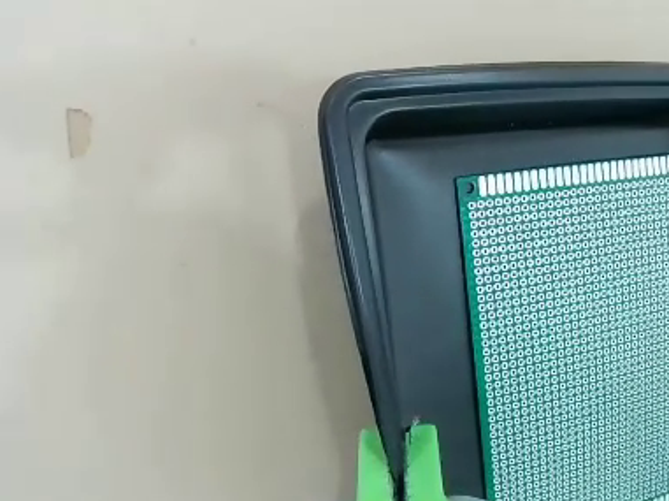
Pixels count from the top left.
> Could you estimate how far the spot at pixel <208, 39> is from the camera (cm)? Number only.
15.0
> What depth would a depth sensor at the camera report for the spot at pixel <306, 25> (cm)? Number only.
15.3
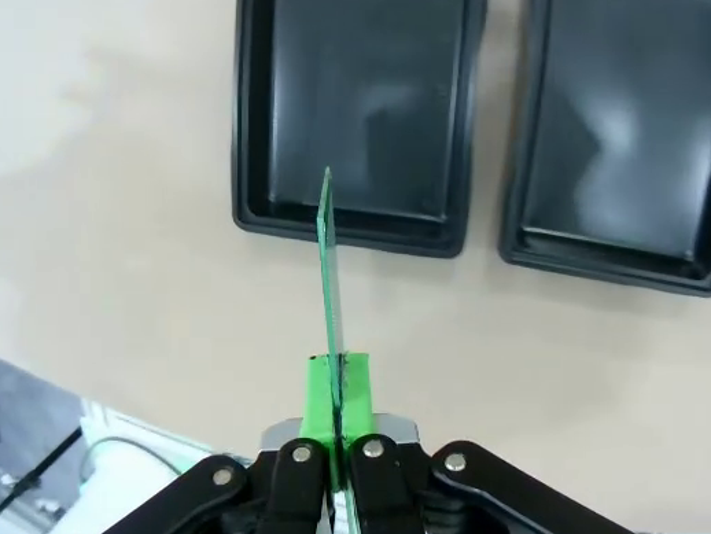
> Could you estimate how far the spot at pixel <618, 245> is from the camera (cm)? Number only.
27.1
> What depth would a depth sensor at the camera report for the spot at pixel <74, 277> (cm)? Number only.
39.4
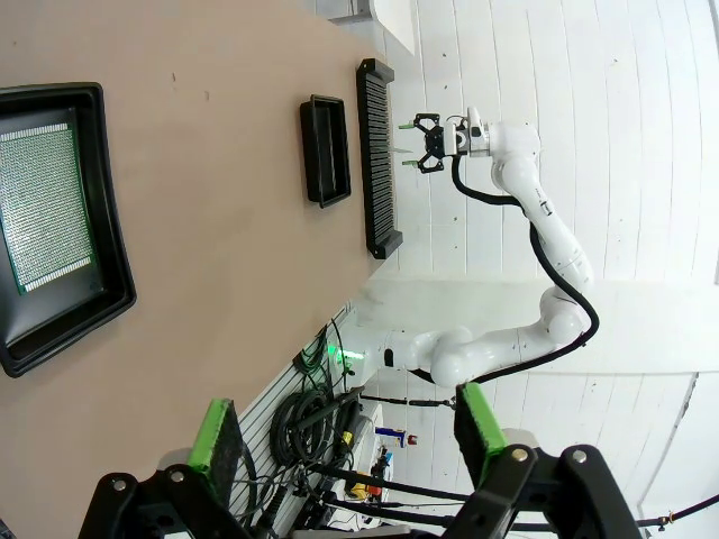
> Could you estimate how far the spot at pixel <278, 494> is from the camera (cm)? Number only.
77.7
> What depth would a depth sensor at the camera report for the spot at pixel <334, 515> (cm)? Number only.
104.2
